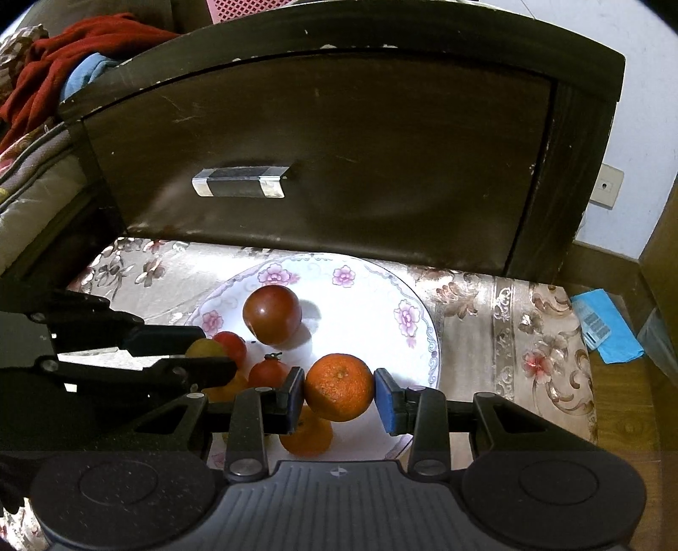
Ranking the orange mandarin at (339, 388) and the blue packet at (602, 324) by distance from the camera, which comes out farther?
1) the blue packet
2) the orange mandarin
1
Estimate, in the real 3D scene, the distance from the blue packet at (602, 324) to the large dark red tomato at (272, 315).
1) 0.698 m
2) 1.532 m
1
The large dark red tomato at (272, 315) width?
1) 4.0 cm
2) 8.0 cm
1
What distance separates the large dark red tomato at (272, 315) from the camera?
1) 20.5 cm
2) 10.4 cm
1
